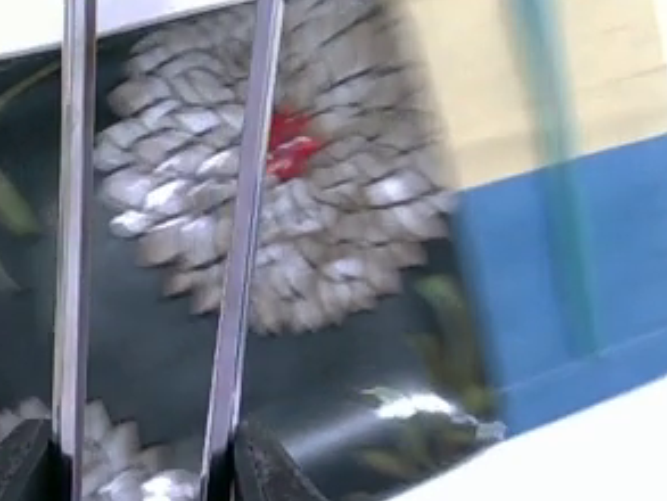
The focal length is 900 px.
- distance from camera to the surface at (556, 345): 40.6 cm
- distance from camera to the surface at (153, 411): 32.5 cm
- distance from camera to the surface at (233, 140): 34.0 cm
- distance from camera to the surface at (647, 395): 42.5 cm
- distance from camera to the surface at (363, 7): 34.7 cm
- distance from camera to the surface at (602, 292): 41.5 cm
